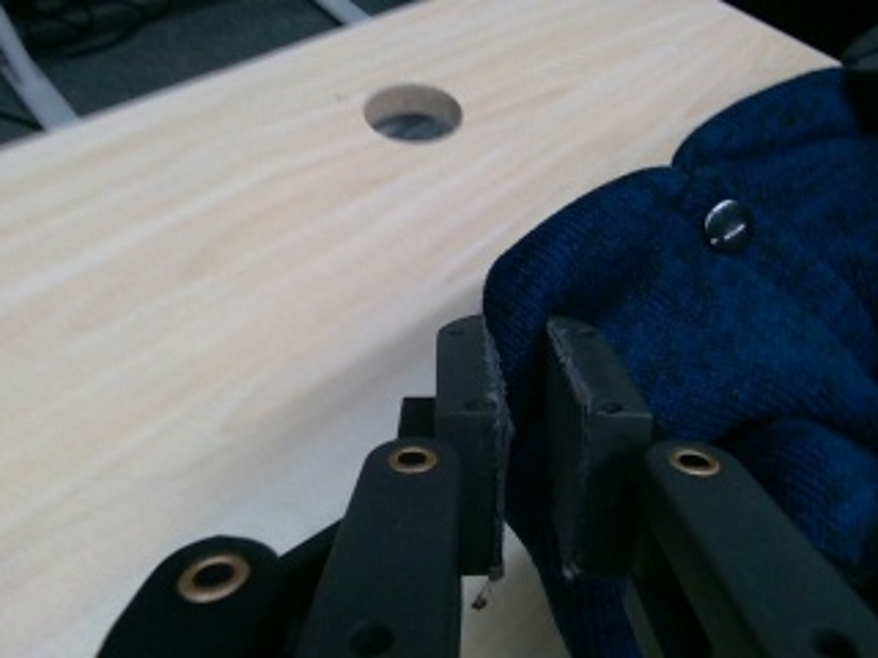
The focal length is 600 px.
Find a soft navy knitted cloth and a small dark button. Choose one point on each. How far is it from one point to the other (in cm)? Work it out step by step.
Soft navy knitted cloth: pixel (832, 349), depth ≈ 11.2 cm
Small dark button: pixel (728, 220), depth ≈ 12.3 cm
Gap across the image ≈ 3.0 cm
Depth gap = 12.3 − 11.2 = 1.1 cm
Distance = √(gap across the image² + depth gap²) = √(3.0² + 1.1²) = 3.2 cm
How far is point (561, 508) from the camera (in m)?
0.086
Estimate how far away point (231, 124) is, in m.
0.286
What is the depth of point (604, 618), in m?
0.093
